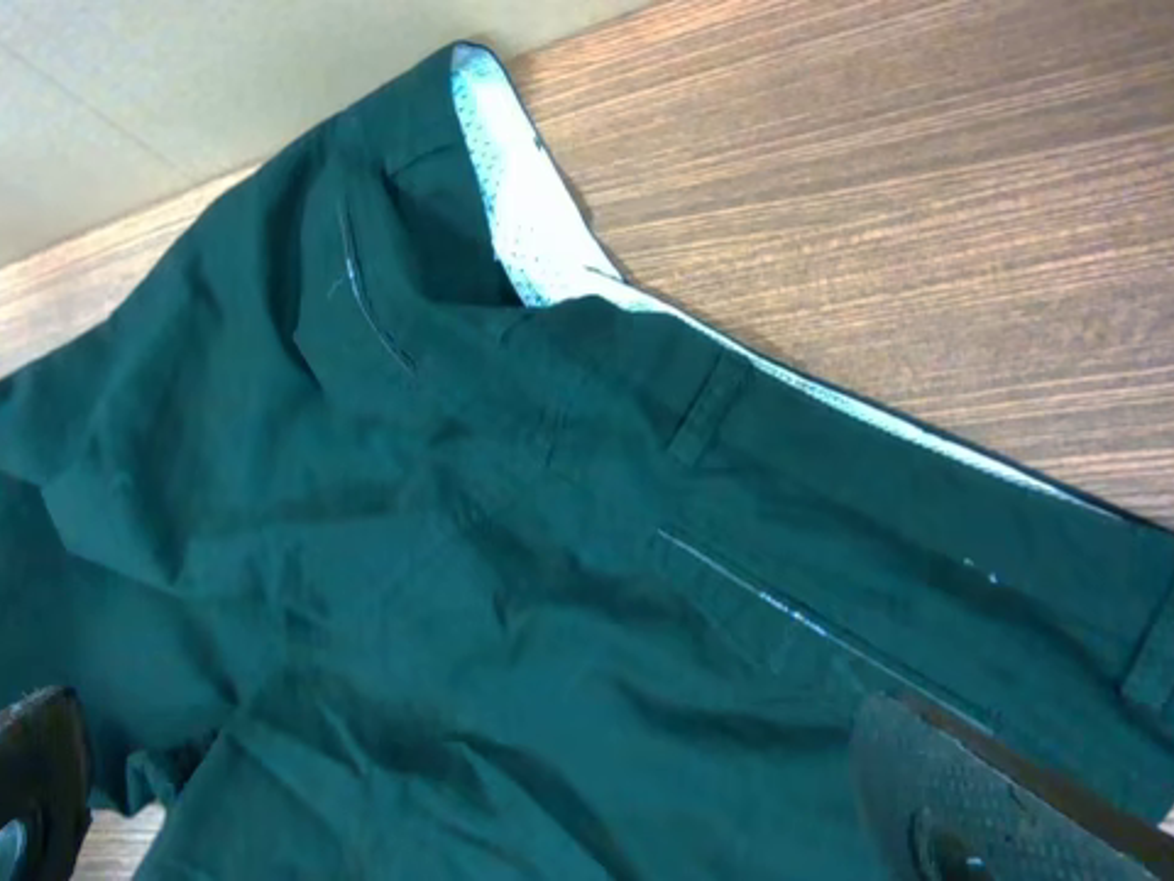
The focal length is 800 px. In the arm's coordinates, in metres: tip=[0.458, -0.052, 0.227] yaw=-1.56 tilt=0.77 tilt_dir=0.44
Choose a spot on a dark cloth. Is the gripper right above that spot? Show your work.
Dark cloth: pixel (473, 571)
Where the gripper would land: (719, 671)
Error right in the image ≈ -0.106 m
Error up in the image ≈ 0.041 m
Image right, in the arm's axes = (cos(yaw), sin(yaw)) = (cos(-1.56), sin(-1.56)) = (0.011, -1.000)
Image up, in the arm's axes = (-sin(yaw), cos(yaw)) = (1.000, 0.011)
Move = error right × image right + error up × image up = -0.106 × (0.011, -1.000) + 0.041 × (1.000, 0.011) = (0.040, 0.106) m
New position = tip + move = (0.458, -0.052) + (0.040, 0.106) = (0.498, 0.054) m
Distance to move = √(0.040² + 0.106²) = 0.113 m
Lined up (within 0.02 m)? 0.113 ≥ 0.02, so no
